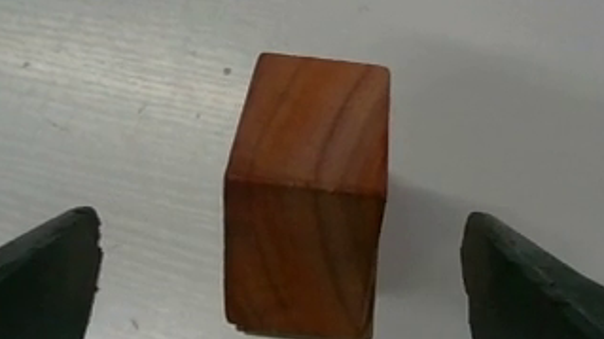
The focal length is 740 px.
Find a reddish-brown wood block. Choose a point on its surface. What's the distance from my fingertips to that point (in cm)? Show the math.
Where the fingertips would meet: at (278, 230), depth ≈ 14.9 cm
Reddish-brown wood block: at (303, 188), depth ≈ 14.9 cm
Forward = object depth - fingertip depth = 14.9 - 14.9 = 0.0 cm
Right of the fingertips ≈ 0.5 cm
Down from the fingertips ≈ -0.8 cm
Straight-line distance = √(forward² + right² + down²) = √(0.0² + 0.5² + (-0.8)²) = 0.9 cm
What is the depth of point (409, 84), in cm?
31.4
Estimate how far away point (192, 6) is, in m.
0.322
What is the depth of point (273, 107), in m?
0.160
